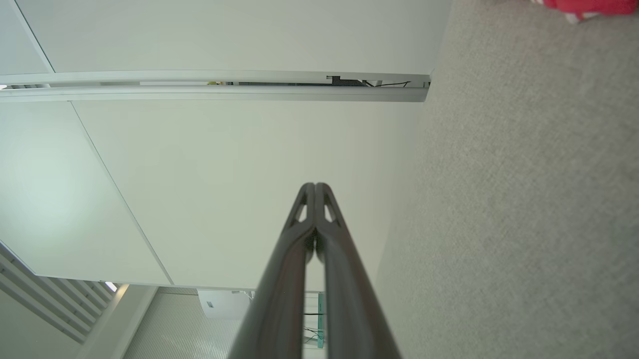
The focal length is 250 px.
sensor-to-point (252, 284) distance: 122.9 cm
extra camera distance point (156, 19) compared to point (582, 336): 44.0 cm
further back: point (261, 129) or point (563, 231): Point (261, 129)
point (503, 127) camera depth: 18.1 cm
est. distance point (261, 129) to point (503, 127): 63.0 cm
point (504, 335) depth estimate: 17.3 cm
